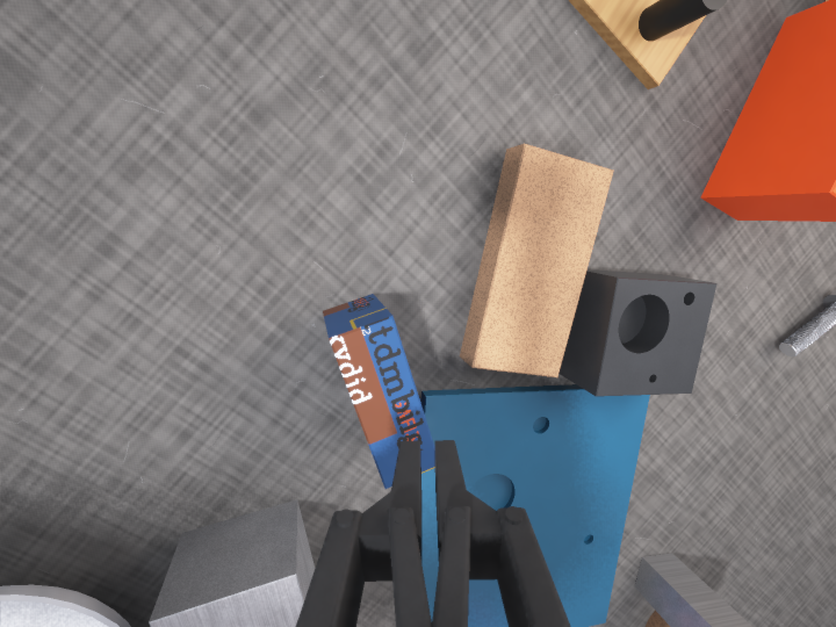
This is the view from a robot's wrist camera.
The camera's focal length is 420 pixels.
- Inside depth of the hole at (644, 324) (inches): 0.7
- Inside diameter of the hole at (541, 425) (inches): 0.4
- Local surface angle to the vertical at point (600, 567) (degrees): 90
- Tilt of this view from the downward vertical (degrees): 20
